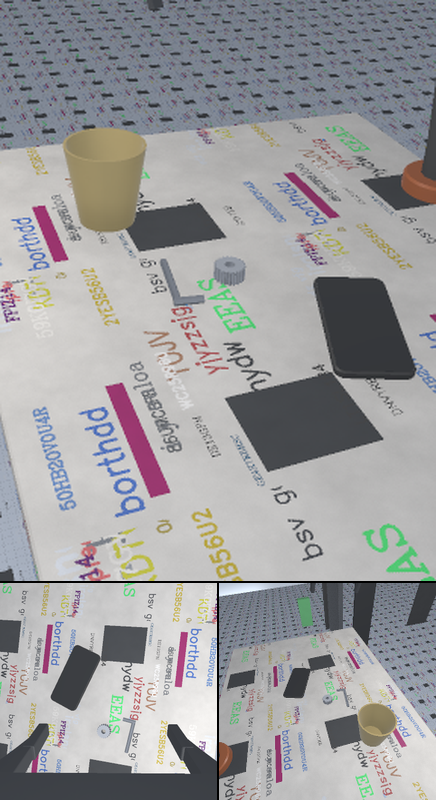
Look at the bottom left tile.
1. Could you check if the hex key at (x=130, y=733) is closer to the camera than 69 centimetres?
Yep
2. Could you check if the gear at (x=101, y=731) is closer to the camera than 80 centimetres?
Yep
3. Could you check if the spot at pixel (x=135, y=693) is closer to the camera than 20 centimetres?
Nope
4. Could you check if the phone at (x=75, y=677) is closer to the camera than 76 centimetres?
Yep
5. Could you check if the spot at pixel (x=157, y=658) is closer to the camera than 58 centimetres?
Yep
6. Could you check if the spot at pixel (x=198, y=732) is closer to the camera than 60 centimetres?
Yep
